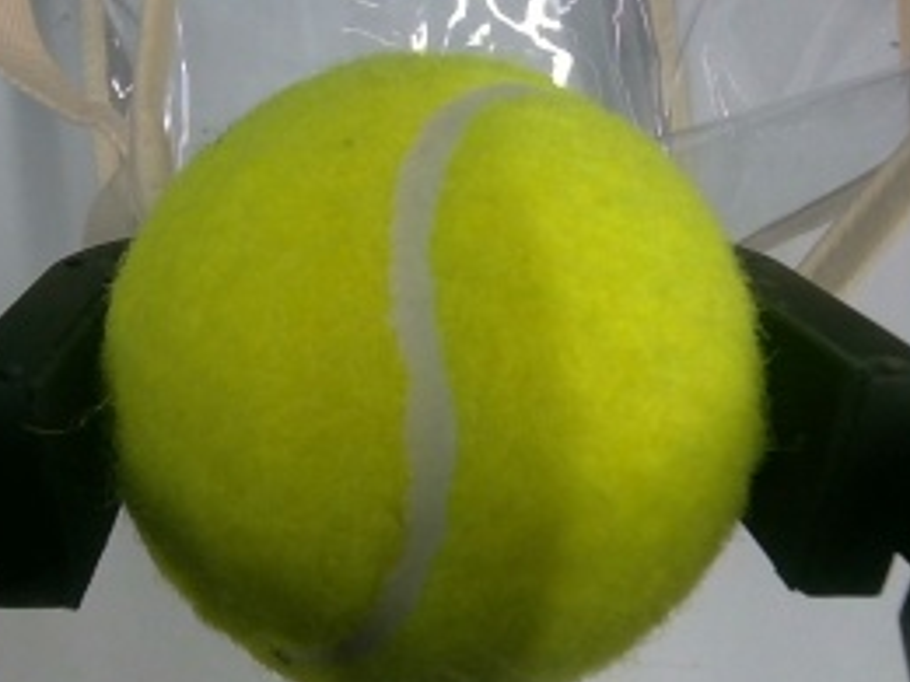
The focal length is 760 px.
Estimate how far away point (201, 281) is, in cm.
7.0
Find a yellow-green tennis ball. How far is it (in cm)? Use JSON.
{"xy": [432, 358], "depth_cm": 6.2}
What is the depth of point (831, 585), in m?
0.079
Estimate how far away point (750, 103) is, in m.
0.330
